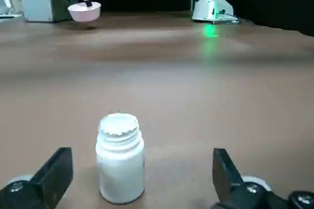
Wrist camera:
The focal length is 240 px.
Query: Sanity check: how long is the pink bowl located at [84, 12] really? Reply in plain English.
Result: 106 millimeters or so.
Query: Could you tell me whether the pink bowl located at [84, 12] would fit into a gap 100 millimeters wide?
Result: Yes
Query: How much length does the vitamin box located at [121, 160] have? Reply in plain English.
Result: 61 millimeters end to end.
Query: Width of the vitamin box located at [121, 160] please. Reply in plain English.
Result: About 32 millimeters across.
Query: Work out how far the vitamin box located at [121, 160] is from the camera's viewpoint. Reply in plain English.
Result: 152 millimeters or so.
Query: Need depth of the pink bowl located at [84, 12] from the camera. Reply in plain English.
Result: About 848 millimeters.
